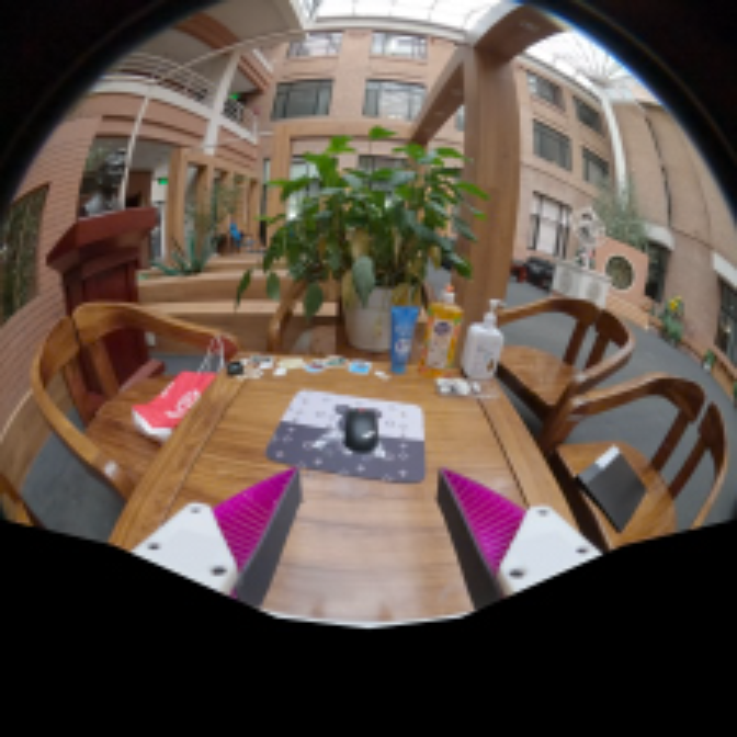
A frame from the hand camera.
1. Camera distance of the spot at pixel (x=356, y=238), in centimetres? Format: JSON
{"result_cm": 94.5}
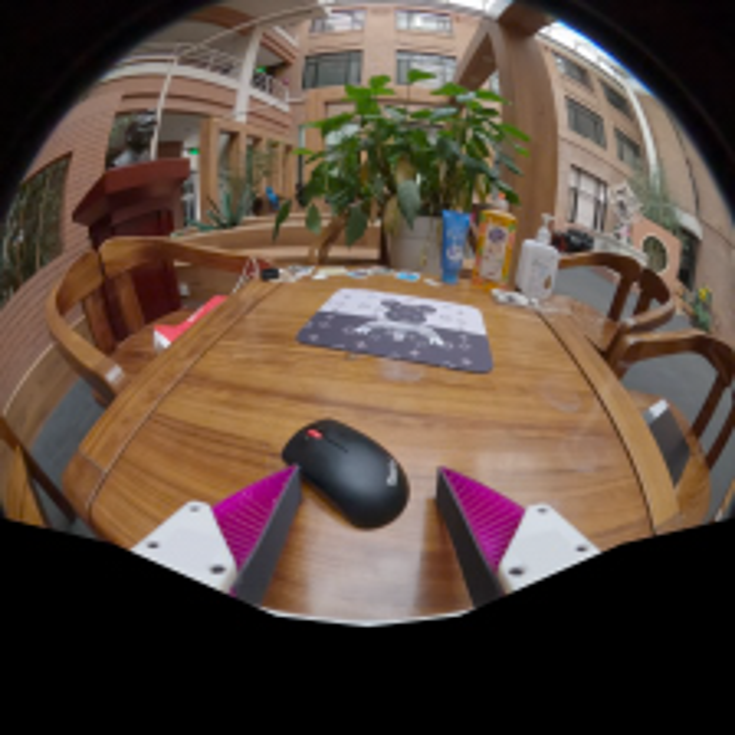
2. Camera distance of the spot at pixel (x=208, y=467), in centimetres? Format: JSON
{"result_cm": 19.7}
